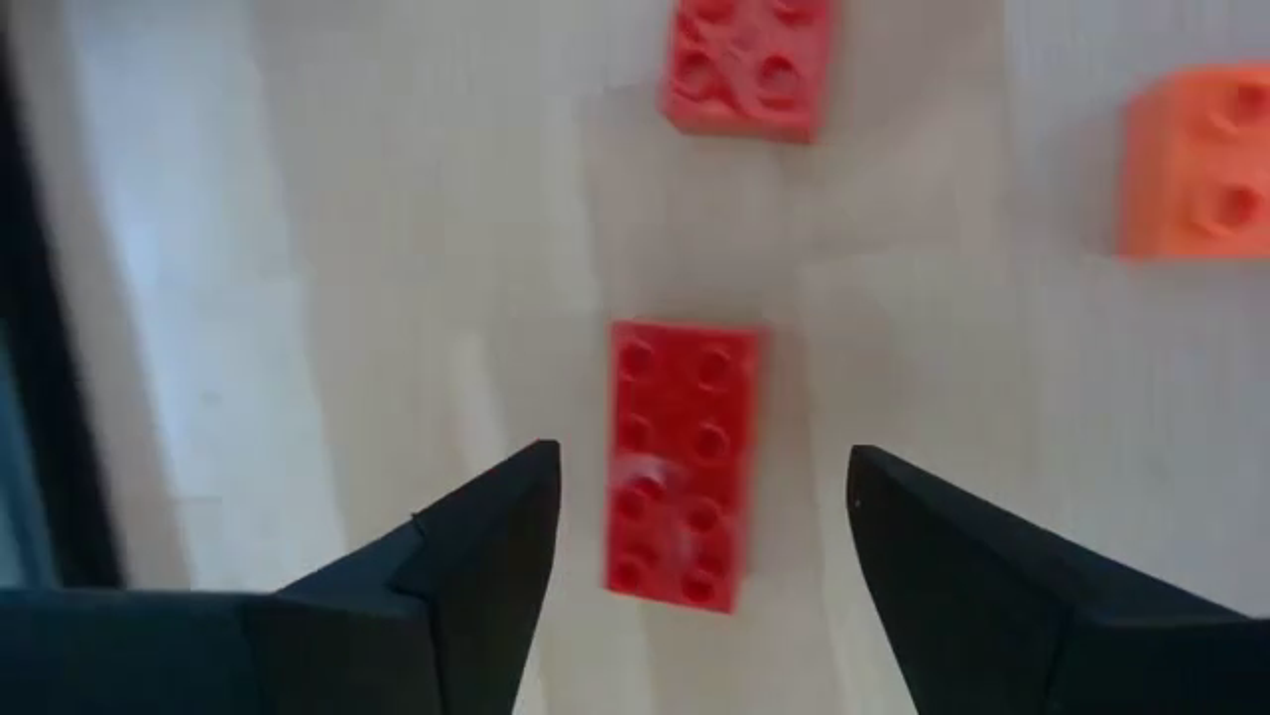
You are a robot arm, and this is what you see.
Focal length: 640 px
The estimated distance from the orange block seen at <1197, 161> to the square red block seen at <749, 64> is 3.1 inches.
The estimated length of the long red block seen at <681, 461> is 2.4 inches.
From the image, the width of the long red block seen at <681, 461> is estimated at 1.2 inches.
